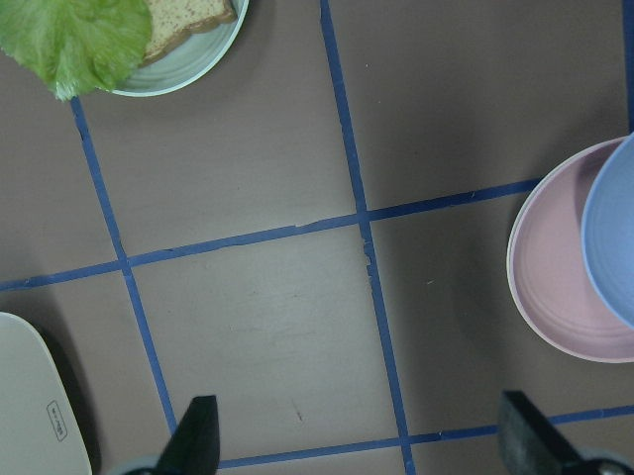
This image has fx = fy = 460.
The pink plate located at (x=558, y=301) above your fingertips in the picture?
Yes.
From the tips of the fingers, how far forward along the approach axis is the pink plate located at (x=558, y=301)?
26.3cm from the fingertips.
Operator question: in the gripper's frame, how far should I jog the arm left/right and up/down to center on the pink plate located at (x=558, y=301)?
You'd move 20.5cm right and 3.0cm down.
